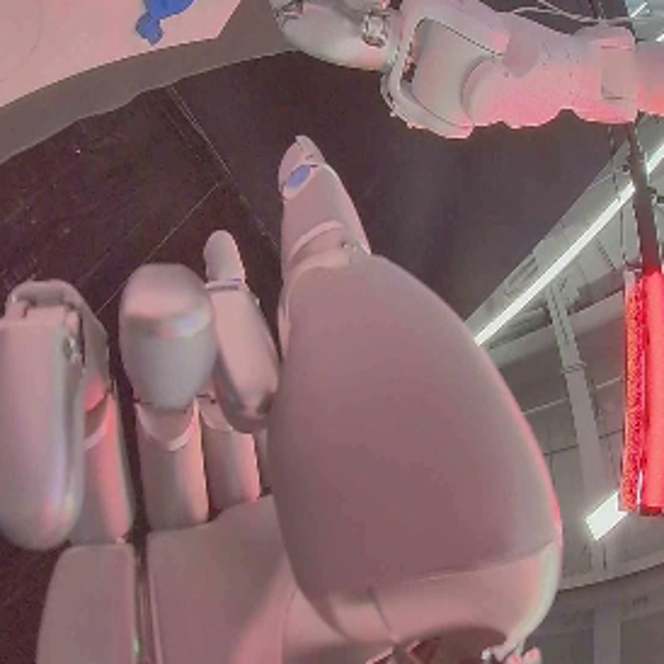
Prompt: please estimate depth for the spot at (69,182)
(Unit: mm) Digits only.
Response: 582

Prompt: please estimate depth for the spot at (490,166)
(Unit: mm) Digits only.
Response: 1051

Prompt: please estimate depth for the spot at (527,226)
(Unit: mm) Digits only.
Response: 1180

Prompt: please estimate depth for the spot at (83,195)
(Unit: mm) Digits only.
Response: 616

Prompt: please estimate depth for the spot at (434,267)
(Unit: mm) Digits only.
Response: 1229

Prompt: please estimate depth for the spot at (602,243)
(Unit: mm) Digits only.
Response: 2588

